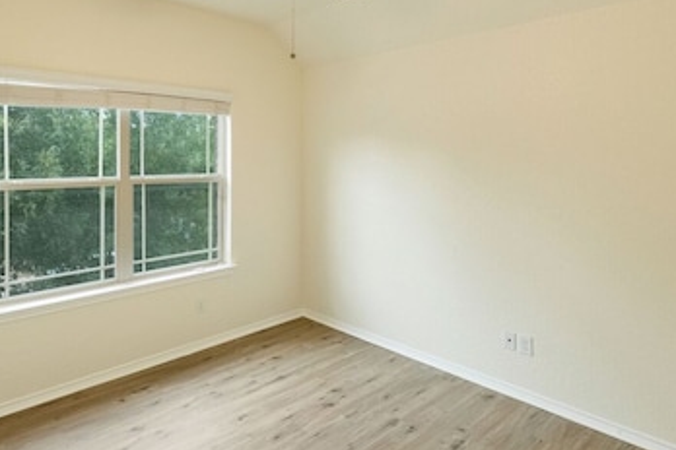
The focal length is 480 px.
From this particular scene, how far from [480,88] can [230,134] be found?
1836 millimetres

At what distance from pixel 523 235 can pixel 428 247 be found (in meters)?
0.66

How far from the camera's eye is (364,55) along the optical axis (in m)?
3.75

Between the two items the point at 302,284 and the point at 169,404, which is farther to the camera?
the point at 302,284

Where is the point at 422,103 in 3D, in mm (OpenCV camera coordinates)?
(570, -884, 3495)

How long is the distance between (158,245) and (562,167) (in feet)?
8.81

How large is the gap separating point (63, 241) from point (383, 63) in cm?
261

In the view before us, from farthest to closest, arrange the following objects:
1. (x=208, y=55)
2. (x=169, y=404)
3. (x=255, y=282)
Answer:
1. (x=255, y=282)
2. (x=208, y=55)
3. (x=169, y=404)

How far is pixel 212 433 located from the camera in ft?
8.61

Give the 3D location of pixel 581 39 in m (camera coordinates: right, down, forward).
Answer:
(1.32, -1.05, 2.83)

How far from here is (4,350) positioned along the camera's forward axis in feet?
8.43

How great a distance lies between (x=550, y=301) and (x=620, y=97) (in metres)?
1.20

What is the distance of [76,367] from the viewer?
2904mm

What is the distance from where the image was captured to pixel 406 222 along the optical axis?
3.70 meters

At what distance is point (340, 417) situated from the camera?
114 inches

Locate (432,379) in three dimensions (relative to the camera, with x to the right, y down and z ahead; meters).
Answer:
(0.58, 0.99, 3.45)

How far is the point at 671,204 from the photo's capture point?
270 centimetres

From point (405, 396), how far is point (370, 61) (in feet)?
7.84

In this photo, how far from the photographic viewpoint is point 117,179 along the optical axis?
10.1ft

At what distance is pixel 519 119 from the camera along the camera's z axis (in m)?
3.10

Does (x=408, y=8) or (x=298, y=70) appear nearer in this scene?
(x=408, y=8)

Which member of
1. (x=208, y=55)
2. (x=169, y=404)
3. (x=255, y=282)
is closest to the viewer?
(x=169, y=404)

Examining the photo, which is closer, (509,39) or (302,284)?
(509,39)
